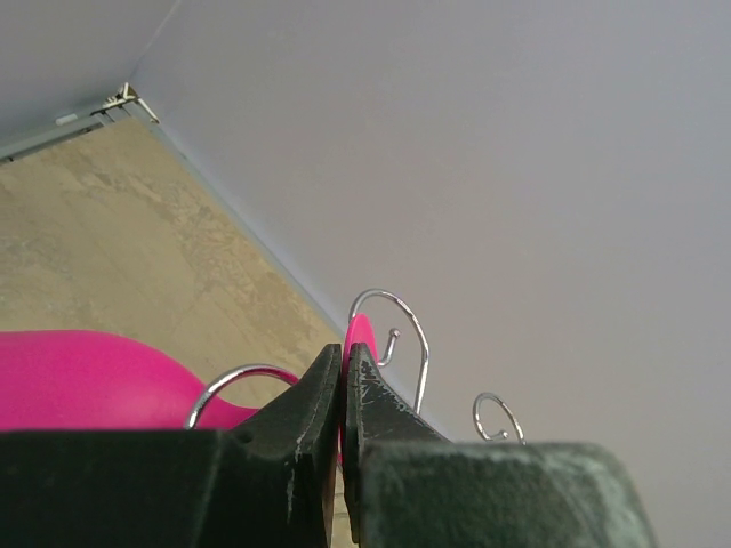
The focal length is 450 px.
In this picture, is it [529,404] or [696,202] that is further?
[529,404]

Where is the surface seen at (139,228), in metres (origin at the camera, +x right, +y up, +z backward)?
(-0.269, 0.057, -0.513)

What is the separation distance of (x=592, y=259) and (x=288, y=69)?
17.31 inches

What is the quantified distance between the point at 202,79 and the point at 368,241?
30.0cm

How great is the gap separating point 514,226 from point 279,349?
347 millimetres

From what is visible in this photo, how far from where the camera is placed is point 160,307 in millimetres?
492

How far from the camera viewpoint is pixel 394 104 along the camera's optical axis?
1.695 ft

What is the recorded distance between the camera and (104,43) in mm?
477

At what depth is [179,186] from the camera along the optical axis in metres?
0.583

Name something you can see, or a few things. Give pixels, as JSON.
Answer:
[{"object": "pink bowl", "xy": [79, 376]}]

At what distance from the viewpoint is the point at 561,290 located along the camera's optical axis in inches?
23.18

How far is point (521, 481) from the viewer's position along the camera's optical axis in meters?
0.032

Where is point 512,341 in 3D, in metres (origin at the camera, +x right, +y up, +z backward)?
(0.209, -0.095, -0.657)

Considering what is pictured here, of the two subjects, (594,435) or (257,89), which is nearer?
(257,89)

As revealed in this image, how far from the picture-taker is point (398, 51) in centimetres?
48.4

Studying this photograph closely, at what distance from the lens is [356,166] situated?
572 mm

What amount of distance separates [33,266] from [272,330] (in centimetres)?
27.7

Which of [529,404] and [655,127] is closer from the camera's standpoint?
[655,127]
